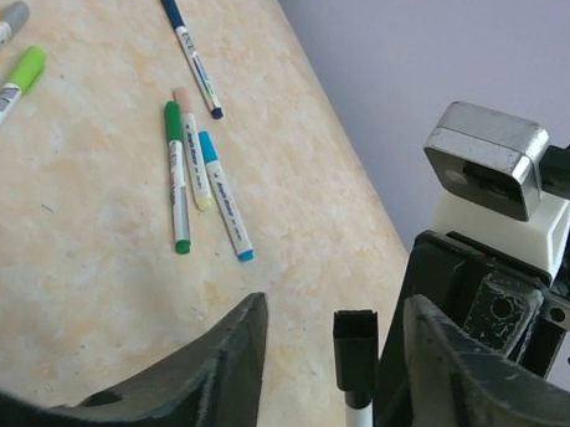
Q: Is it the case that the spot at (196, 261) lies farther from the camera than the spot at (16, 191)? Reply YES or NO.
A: YES.
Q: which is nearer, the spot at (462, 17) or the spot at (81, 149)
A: spot at (81, 149)
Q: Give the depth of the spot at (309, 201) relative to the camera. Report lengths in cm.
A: 56.0
